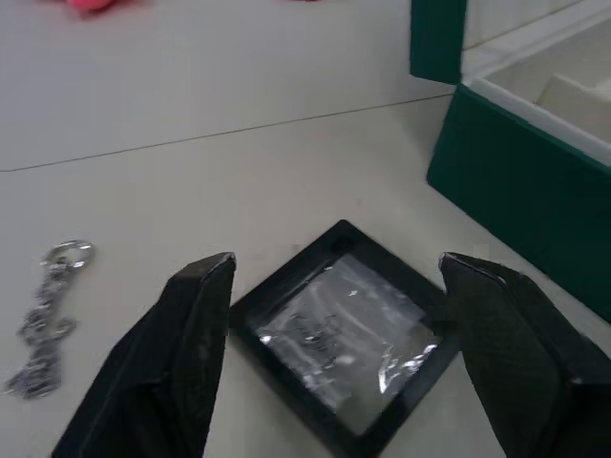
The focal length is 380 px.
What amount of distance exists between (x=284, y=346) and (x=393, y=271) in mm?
59

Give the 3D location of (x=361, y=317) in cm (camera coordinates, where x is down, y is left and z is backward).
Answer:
(3.6, -2.2, -15.1)

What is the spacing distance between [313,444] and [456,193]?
142 mm

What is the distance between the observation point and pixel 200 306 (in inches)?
2.75

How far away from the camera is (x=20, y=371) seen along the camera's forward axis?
145mm

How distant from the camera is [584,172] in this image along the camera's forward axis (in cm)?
14.2

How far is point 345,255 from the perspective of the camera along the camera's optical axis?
0.568 ft

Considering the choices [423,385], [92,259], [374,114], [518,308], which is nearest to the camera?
[518,308]

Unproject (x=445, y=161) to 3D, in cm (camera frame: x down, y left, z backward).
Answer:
(-3.5, -7.3, -19.7)

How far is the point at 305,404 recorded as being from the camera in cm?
12.8

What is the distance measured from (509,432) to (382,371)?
71mm

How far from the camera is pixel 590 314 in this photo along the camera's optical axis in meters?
0.165

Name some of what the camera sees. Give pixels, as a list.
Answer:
- short silver chain (46, 314)

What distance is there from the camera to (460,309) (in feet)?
0.287

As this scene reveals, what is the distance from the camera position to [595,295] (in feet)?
0.527

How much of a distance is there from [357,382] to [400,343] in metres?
0.023

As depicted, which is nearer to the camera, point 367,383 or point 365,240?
point 367,383

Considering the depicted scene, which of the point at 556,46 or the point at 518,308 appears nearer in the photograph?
the point at 518,308
